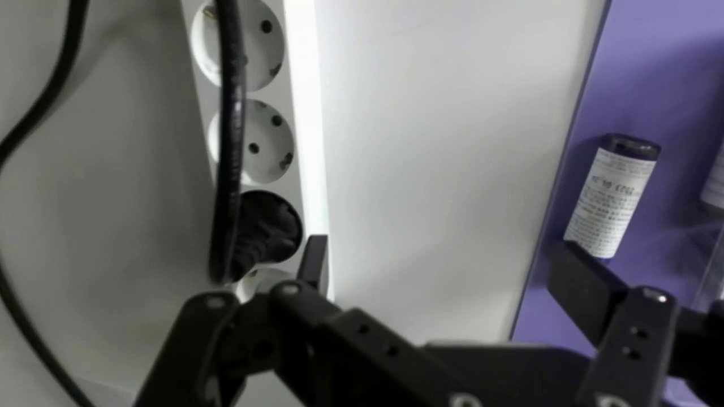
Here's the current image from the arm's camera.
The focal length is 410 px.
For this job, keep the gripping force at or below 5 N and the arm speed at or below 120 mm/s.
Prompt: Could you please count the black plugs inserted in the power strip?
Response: There is one black plug inserted in the power strip.

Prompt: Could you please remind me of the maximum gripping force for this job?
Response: The maximum gripping force is 5 N.

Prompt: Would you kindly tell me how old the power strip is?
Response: Can't tell from the photo.

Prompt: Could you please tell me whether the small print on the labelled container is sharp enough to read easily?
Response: No, it's too blurry.

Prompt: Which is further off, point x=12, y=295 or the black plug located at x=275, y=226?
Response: point x=12, y=295

